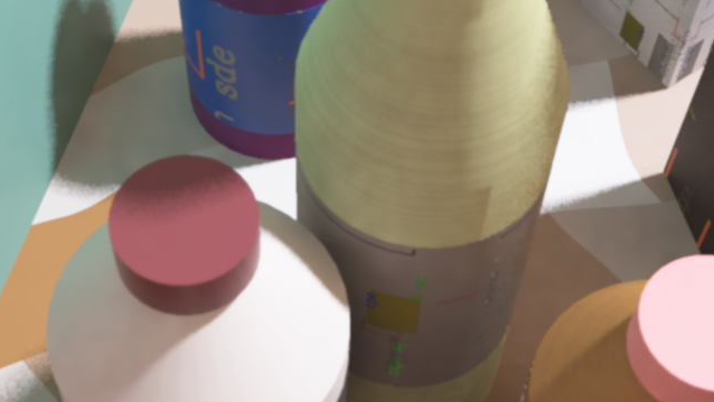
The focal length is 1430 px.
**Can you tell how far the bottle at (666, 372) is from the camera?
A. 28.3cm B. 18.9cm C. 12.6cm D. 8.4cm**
A

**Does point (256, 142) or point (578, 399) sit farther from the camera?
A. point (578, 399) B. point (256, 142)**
B

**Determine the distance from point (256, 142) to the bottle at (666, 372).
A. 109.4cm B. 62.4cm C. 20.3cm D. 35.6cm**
C

